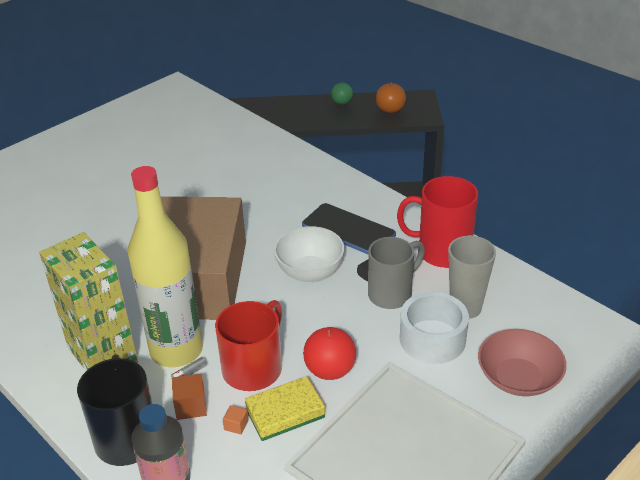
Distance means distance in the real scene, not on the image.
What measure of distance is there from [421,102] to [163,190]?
101.7cm

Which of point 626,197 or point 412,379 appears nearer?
point 412,379

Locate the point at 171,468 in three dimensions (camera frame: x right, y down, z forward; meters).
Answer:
(-0.173, 0.266, 1.018)

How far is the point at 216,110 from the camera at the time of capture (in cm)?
173.5

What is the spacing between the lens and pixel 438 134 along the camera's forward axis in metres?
2.27

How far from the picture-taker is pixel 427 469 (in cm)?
106.6

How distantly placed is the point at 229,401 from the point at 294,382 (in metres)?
0.09

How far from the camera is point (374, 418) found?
3.702ft

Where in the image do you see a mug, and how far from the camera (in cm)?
(442,219), 129.8 cm

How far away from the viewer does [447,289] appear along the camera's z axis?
1.32 m

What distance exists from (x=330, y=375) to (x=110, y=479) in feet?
1.00

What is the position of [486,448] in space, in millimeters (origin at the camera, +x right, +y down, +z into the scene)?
(207, 259, 1088)

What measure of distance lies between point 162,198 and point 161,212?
28.6cm

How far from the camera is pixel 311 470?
106.9 cm

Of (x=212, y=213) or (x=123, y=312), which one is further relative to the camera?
(x=212, y=213)

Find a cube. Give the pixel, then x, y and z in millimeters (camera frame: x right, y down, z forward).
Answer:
[235,419], at (-107, 227, 1106)

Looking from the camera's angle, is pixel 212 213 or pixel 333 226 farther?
pixel 333 226

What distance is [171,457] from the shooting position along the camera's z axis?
1007 mm

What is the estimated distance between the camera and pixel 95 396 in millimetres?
1095
